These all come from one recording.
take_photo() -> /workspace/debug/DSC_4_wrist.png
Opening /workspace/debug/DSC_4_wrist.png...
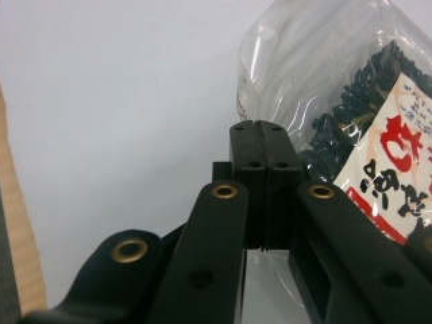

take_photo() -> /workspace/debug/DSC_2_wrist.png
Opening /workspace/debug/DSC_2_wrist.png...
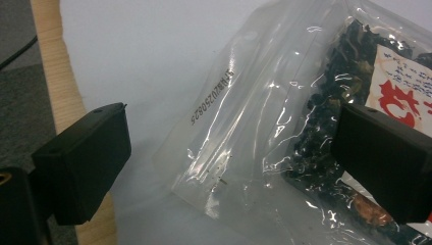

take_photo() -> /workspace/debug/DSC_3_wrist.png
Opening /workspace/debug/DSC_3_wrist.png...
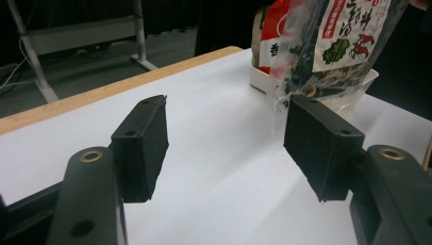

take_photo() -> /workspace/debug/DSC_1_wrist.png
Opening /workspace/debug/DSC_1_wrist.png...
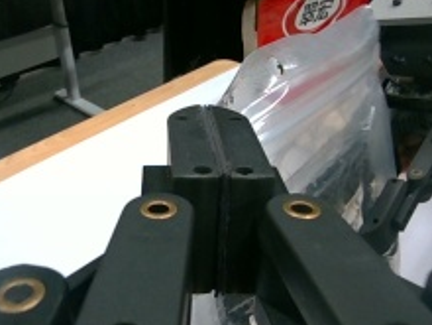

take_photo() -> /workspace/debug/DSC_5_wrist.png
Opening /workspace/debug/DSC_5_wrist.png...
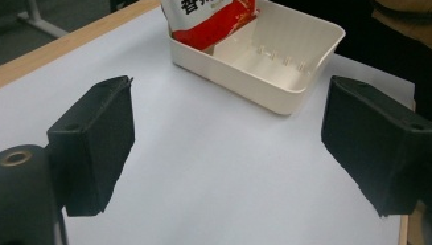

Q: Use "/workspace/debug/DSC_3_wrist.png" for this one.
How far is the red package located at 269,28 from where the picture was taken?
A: The camera is 0.460 m from the red package located at 269,28.
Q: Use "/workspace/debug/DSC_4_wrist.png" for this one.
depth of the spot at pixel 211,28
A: About 0.240 m from the camera.
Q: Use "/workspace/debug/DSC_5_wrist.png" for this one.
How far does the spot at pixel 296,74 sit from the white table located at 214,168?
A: 0.237 m
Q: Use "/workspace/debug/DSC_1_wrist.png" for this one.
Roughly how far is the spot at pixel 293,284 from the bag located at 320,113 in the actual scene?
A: Straight line: 0.112 m.
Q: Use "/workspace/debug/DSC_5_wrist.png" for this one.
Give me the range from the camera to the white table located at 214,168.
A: It's roughly 0.332 m from the lens.
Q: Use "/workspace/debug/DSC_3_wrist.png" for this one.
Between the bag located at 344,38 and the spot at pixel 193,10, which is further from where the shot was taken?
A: The spot at pixel 193,10 lies farther out.
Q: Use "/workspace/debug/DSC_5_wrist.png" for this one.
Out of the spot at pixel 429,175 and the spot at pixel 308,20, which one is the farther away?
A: The spot at pixel 308,20 is further away.
